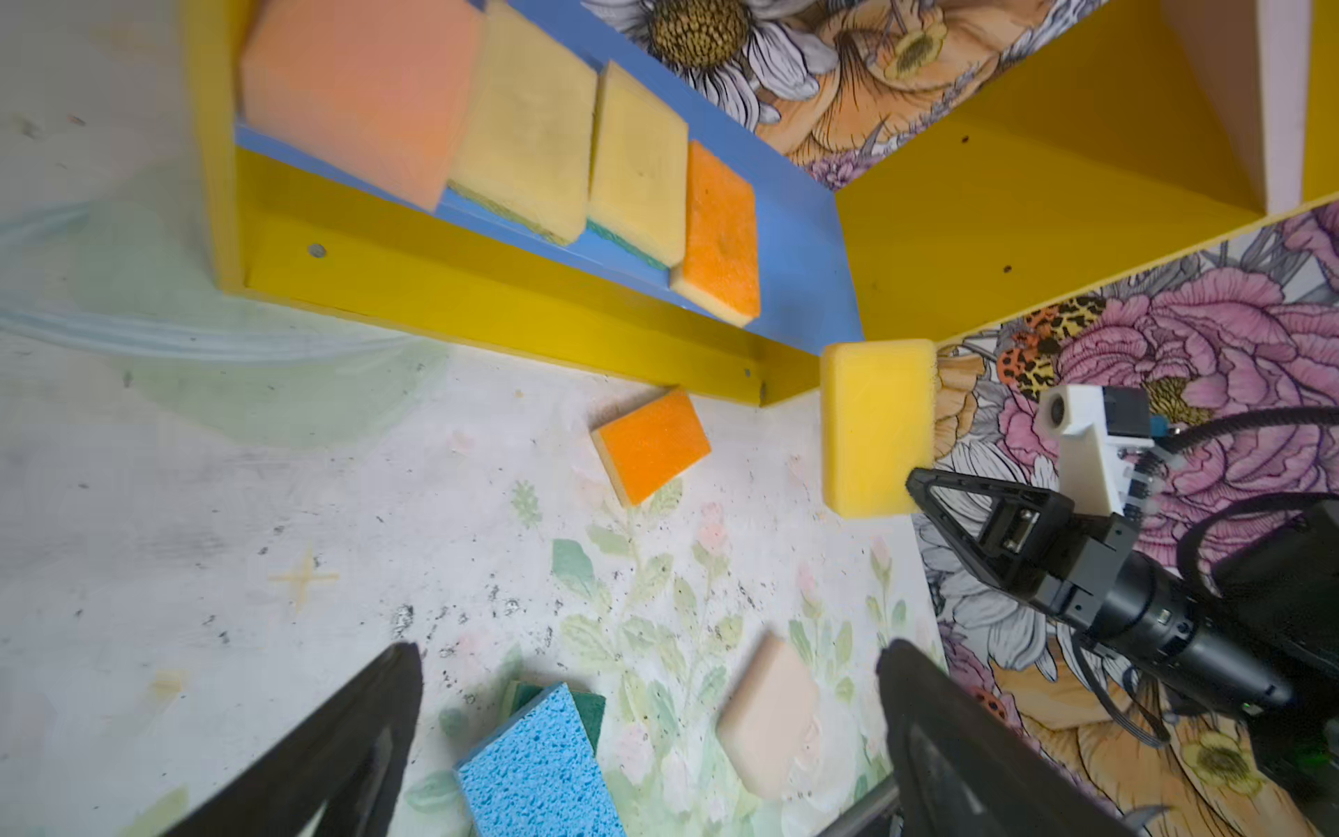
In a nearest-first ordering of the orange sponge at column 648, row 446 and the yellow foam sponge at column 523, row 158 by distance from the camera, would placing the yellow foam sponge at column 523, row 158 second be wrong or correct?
wrong
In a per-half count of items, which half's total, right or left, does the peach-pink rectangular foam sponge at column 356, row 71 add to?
left
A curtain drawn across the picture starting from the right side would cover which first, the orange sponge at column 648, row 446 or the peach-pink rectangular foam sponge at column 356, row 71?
the orange sponge
